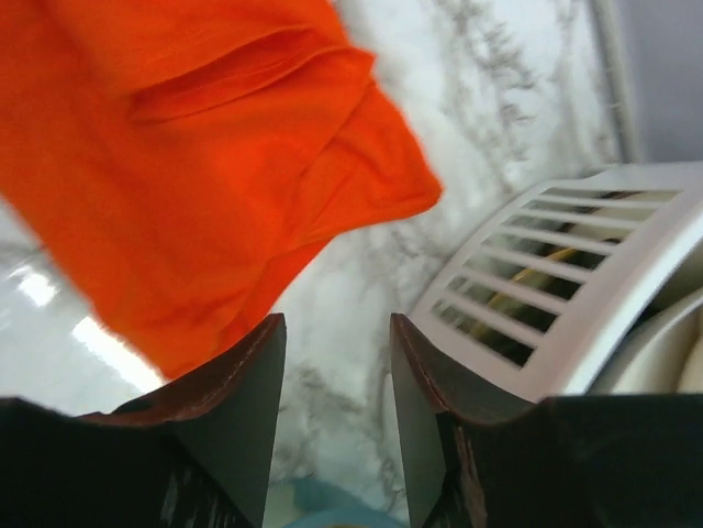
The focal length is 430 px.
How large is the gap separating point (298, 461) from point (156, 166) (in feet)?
0.783

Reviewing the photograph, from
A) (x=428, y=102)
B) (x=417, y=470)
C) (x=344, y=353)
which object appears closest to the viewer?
(x=417, y=470)

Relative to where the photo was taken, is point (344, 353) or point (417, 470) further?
point (344, 353)

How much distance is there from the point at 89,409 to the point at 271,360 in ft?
0.657

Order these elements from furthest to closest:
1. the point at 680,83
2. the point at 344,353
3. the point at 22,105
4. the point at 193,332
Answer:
the point at 680,83 > the point at 344,353 > the point at 193,332 > the point at 22,105

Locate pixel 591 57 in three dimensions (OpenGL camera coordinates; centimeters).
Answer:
(19.8, 17.4, -35.6)

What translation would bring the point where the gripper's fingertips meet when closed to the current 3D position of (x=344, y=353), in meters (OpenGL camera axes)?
(-0.002, -0.046, -0.178)

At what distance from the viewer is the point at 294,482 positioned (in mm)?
334

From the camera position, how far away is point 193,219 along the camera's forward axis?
0.241m

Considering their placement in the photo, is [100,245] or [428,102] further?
[428,102]

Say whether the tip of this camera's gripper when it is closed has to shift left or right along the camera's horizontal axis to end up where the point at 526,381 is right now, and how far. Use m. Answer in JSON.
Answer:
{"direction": "right", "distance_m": 0.092}

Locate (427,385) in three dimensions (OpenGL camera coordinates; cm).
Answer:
(1.4, -2.3, -8.4)

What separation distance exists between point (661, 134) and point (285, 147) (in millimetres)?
359

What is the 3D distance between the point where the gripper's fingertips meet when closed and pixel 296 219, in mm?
129

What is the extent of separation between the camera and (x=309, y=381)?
319 millimetres

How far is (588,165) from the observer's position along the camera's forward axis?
15.25 inches

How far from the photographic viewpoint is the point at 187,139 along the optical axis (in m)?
0.231

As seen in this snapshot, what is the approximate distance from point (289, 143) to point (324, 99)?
0.033 metres

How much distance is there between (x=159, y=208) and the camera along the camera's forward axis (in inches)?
9.18

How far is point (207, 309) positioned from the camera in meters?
0.247

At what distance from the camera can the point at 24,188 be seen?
20.5cm

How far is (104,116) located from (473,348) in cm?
23.7

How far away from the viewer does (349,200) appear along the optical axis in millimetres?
278

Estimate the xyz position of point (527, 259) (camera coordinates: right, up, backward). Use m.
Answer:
(0.109, 0.005, -0.269)

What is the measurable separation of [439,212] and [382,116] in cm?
9.4

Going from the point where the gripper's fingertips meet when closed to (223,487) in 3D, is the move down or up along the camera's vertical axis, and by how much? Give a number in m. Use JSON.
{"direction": "down", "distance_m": 0.021}

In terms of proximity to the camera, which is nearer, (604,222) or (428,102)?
(604,222)
